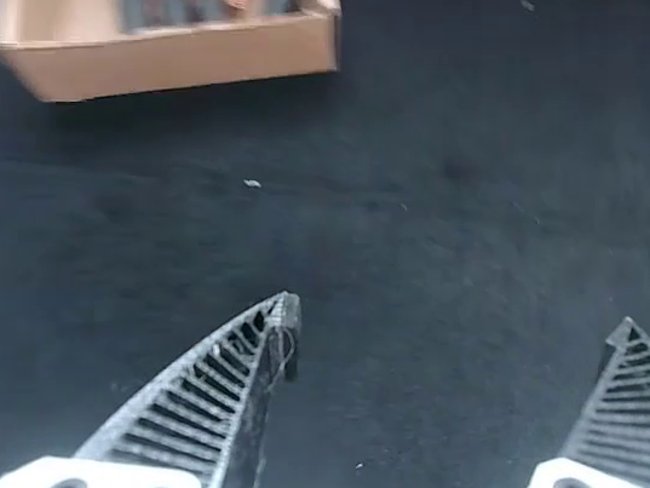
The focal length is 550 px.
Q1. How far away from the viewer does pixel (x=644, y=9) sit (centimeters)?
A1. 28.6 centimeters

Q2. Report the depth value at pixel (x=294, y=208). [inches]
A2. 10.1 inches

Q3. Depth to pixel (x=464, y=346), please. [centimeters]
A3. 22.6 centimeters

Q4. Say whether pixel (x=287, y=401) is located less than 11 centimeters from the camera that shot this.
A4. no

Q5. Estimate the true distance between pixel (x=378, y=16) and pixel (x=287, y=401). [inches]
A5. 8.1 inches

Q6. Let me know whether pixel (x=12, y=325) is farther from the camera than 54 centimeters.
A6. no

